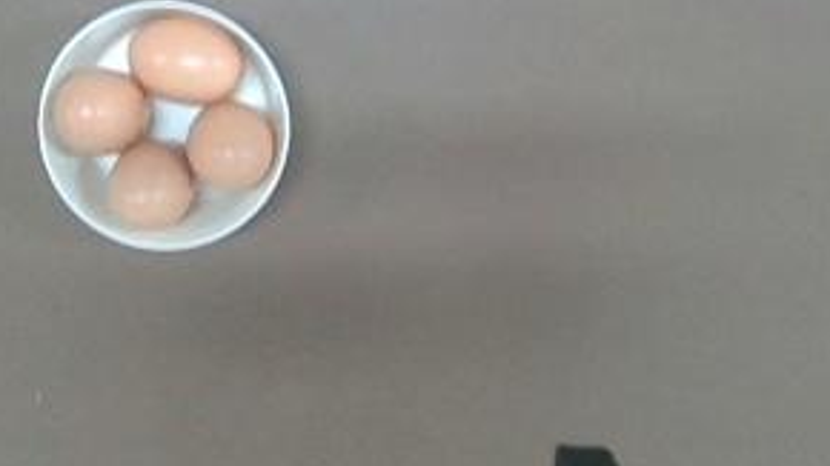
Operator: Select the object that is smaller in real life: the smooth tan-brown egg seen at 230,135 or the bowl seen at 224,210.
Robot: The smooth tan-brown egg
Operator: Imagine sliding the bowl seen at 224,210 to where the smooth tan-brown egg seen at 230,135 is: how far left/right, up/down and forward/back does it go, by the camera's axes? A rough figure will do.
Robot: 0 centimetres right, then 4 centimetres up, then 1 centimetre back
